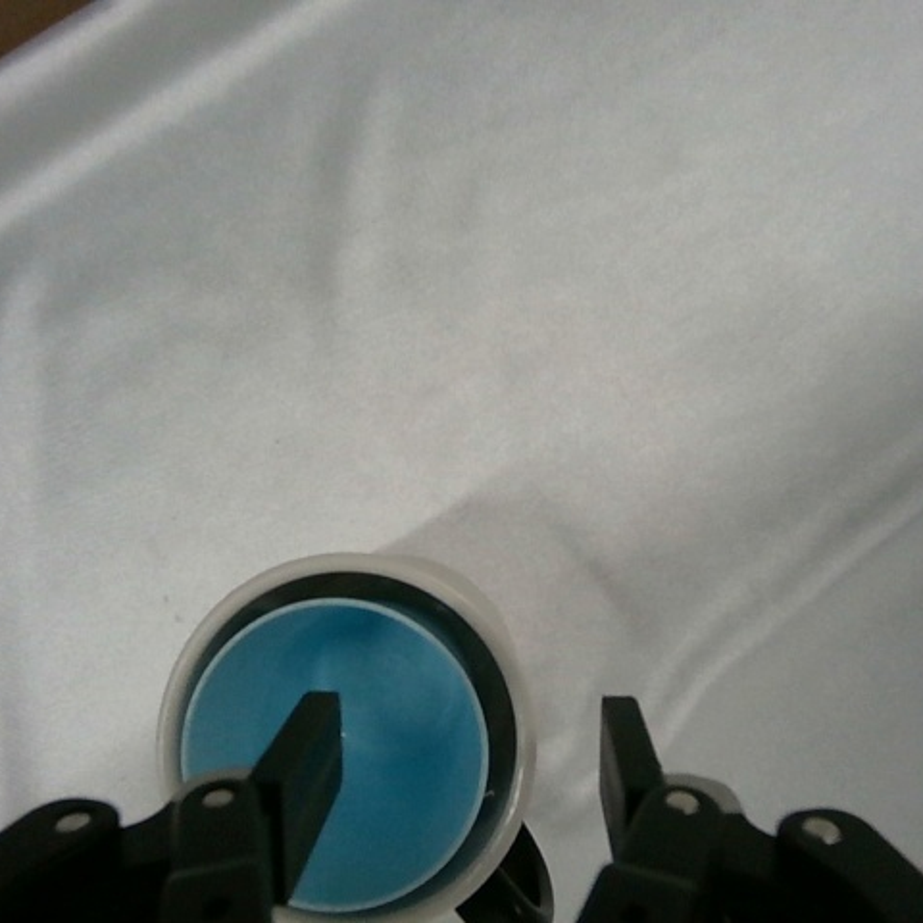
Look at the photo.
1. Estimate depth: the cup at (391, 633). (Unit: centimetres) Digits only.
19.3
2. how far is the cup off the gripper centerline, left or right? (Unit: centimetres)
left: 2.2
